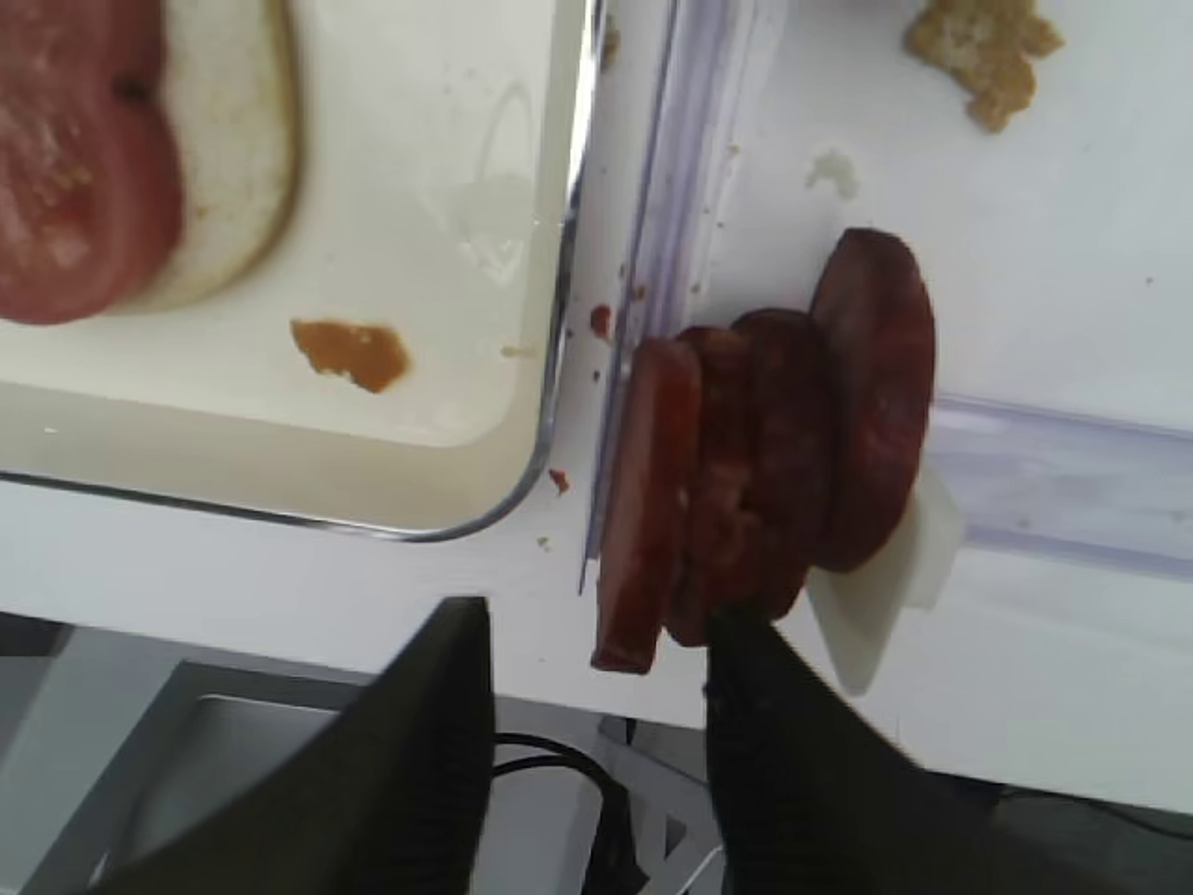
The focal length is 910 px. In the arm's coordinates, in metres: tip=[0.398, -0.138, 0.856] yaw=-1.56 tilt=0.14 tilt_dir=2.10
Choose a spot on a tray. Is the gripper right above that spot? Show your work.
Tray: at (468, 243)
Where the gripper would land: (618, 568)
Gap right in the image ≈ -0.039 m
Gap up in the image ≈ 0.032 m
Image right, in the arm's axes = (cos(yaw), sin(yaw)) = (cos(-1.56), sin(-1.56)) = (0.011, -1.000)
Image up, in the arm's axes = (-sin(yaw), cos(yaw)) = (1.000, 0.011)
Move = gap right × image right + gap up × image up = -0.039 × (0.011, -1.000) + 0.032 × (1.000, 0.011) = (0.032, 0.039) m
Goal = tip + move = (0.398, -0.138) + (0.032, 0.039) = (0.430, -0.099) m
Distance to move = √(0.032² + 0.039²) = 0.050 m
Lined up (within 0.02 m)? 0.050 ≥ 0.02, so no
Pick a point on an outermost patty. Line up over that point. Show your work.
Outermost patty: at (642, 496)
Where the gripper would land: (618, 568)
Gap right in the image ≈ 0.003 m
Gap up in the image ≈ 0.011 m
Image right, in the arm's axes = (cos(yaw), sin(yaw)) = (cos(-1.56), sin(-1.56)) = (0.011, -1.000)
Image up, in the arm's axes = (-sin(yaw), cos(yaw)) = (1.000, 0.011)
Move = gap right × image right + gap up × image up = 0.003 × (0.011, -1.000) + 0.011 × (1.000, 0.011) = (0.011, -0.003) m
Goal = tip + move = (0.398, -0.138) + (0.011, -0.003) = (0.409, -0.141) m
Distance to move = √(0.011² + (-0.003)²) = 0.011 m
Already lined up (within 0.02 m)? 0.011 < 0.02, so yes
